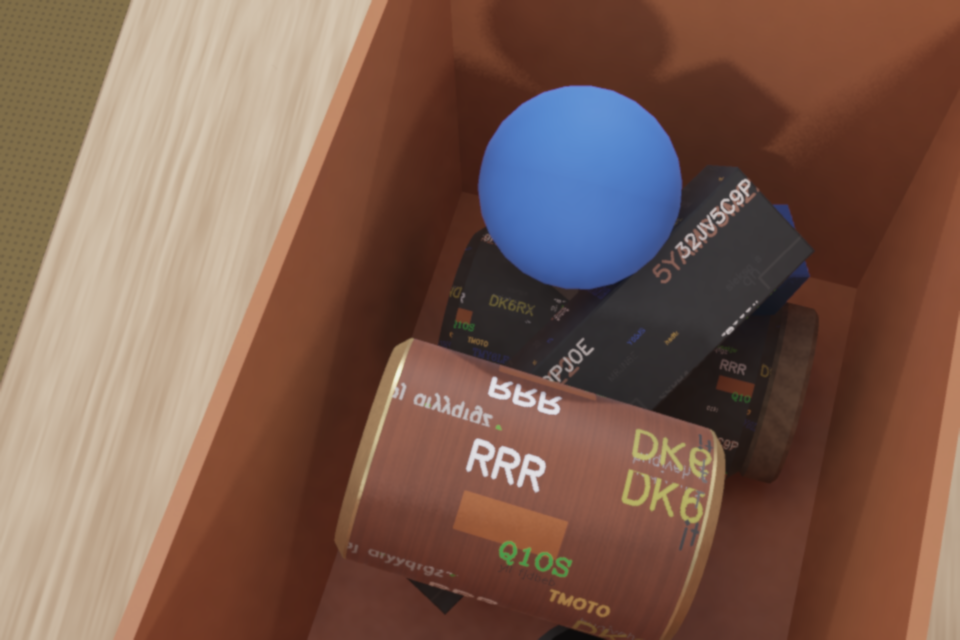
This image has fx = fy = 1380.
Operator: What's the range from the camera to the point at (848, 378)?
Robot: about 0.584 m
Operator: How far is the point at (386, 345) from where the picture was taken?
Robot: about 0.576 m
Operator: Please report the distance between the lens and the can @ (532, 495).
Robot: about 0.410 m
